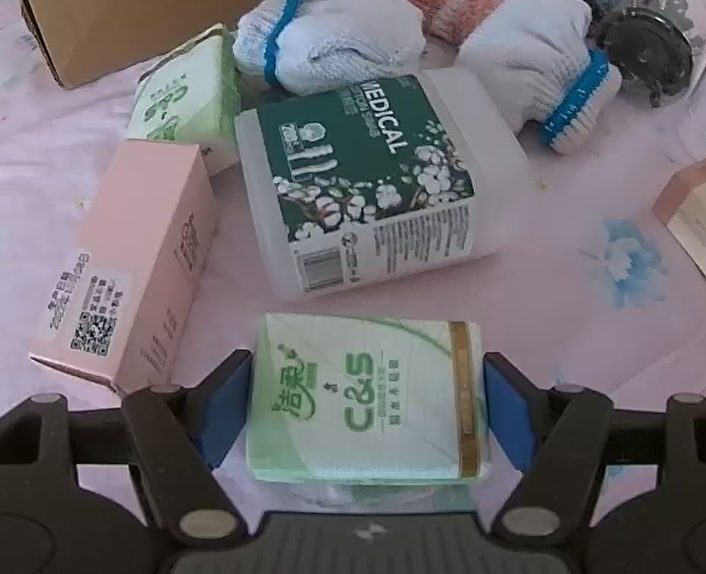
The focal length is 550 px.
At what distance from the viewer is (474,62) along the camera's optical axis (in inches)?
7.62

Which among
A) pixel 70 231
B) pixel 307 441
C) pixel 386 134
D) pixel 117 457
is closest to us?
pixel 117 457

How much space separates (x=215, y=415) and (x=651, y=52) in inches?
9.07

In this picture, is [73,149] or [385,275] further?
[73,149]

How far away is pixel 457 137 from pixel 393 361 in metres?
0.069

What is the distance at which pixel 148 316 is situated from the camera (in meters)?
0.140

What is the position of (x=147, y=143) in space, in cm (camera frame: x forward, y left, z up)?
(16.0, 6.5, 4.4)

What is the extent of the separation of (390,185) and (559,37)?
113mm

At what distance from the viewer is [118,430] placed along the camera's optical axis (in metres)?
0.091

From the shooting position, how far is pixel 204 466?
0.077 metres

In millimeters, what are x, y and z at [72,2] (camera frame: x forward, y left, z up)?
(191, 123, 119)

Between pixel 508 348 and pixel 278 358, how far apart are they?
0.246 feet

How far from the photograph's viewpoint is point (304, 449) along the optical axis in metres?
0.131

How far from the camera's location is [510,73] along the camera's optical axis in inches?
7.56

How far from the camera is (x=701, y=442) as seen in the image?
3.16 inches

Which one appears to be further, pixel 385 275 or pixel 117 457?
pixel 385 275

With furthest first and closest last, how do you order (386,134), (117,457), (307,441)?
(386,134)
(307,441)
(117,457)

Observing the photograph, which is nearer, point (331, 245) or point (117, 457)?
point (117, 457)

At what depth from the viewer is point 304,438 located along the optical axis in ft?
0.435

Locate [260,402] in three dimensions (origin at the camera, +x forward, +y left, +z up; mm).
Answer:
(137, 24, -30)

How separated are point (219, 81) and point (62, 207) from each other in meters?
0.082

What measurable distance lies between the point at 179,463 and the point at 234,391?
0.051 m

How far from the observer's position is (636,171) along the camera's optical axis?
0.687 feet
